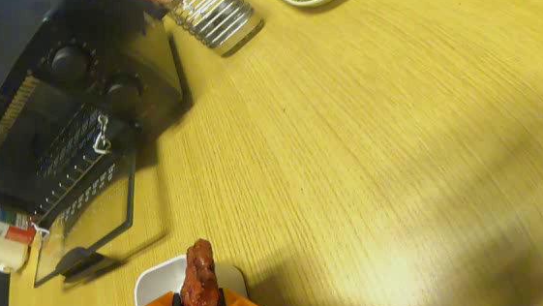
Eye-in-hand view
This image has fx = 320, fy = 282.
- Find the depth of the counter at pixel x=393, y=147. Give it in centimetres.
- ~17.4 cm
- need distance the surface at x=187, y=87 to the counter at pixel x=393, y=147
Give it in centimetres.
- ~25.9 cm
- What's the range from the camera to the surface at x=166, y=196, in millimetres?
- ~280 mm
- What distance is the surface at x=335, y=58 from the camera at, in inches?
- ~9.1 in
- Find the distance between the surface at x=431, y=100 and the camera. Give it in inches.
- ~6.7 in
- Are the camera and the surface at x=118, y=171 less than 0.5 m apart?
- yes
